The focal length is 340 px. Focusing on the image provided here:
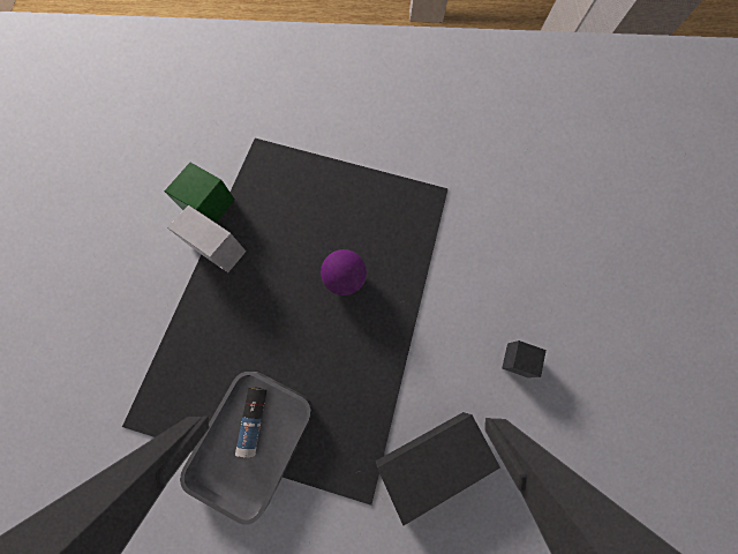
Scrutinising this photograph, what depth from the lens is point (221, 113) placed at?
526 millimetres

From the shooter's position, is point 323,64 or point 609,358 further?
point 323,64

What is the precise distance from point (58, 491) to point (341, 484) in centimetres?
30.9

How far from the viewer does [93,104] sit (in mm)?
524

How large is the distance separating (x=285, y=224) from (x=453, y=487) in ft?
1.227

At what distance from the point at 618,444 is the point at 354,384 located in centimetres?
32.1

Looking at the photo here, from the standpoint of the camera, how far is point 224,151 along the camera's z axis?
50.6 centimetres

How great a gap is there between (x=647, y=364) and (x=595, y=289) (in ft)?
0.358

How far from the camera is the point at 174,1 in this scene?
59.90 inches

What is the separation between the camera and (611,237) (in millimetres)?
486

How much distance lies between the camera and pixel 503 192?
0.502 metres

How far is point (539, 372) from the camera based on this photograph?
0.395m

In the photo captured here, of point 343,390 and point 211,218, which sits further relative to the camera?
point 211,218

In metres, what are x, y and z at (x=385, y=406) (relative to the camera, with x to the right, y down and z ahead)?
(0.020, 0.155, 0.408)

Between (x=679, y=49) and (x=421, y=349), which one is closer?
(x=421, y=349)

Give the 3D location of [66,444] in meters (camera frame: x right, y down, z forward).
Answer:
(-0.342, 0.190, 0.387)

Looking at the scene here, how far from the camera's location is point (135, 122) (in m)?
0.516
